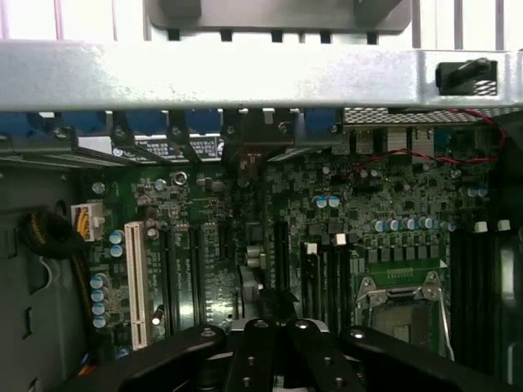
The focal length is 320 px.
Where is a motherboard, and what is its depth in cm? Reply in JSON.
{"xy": [337, 237], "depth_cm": 22.7}
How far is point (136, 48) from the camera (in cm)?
7.9
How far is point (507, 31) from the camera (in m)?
0.280
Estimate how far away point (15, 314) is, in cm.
15.6
